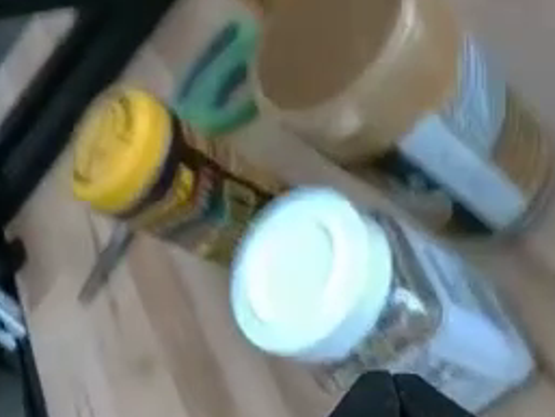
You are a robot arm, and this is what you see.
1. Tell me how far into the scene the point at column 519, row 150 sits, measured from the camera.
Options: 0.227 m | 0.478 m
0.227 m
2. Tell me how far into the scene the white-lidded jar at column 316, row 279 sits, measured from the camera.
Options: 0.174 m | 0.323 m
0.174 m
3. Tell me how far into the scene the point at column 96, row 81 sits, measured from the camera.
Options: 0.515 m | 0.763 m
0.515 m
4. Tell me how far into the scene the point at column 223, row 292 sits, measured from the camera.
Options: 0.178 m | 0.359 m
0.359 m
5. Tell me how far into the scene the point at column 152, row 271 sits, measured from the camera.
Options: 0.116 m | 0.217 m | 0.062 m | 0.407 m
0.407 m
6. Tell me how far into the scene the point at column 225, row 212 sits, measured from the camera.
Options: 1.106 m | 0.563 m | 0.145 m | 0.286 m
0.286 m
